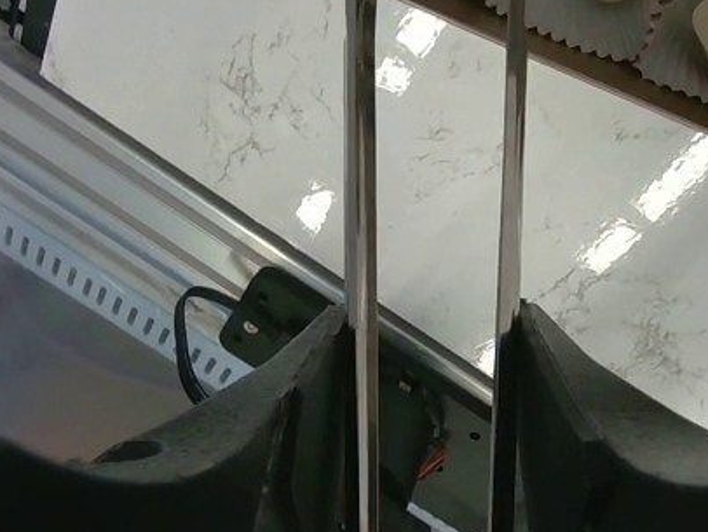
Operator: Between the spot at (297, 522) and the spot at (701, 208), how far is it?
Options: 10 inches | 5 inches
Robot: 10 inches
Operator: Between the spot at (461, 40) and the spot at (23, 491), how far is it?
Options: 10 inches | 5 inches
Robot: 10 inches
Operator: Between the spot at (703, 459) and the spot at (248, 435), how far is it?
Options: 4 inches | 2 inches | 10 inches
Robot: 2 inches
Operator: Say the depth of the spot at (297, 522).
Options: 2 inches | 7 inches | 4 inches | 1 inch
Robot: 4 inches
Operator: How far off is the spot at (248, 435) from whoever took this picture?
Options: 3 inches | 2 inches
Robot: 3 inches
Operator: the depth at the spot at (461, 40)?
Options: 2 inches | 5 inches | 11 inches
Robot: 11 inches
Operator: Please report the distance between the lens and the spot at (701, 208).
Options: 6 inches | 11 inches
Robot: 11 inches
Operator: Depth comparison between the spot at (703, 459) and the spot at (23, 491): which is farther?
Options: the spot at (23, 491) | the spot at (703, 459)
Robot: the spot at (703, 459)
